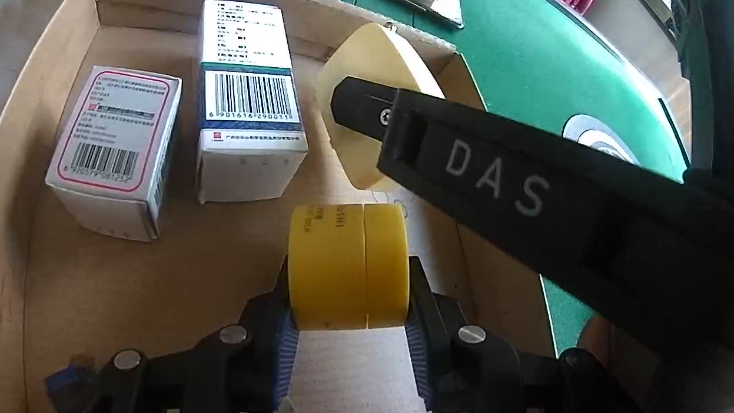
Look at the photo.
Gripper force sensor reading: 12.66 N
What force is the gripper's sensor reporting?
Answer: The gripper's force sensor is reporting 12.66 N.
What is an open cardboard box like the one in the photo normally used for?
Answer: It is normally used for holding, storing or carrying things.
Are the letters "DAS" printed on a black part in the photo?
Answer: Yes, a black part has "DAS" printed on it.
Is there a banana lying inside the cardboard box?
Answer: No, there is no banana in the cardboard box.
Wider than 1.6 centimeters? I mean the yellow tape roll seen at (350, 267). (Y/N)
Answer: Y
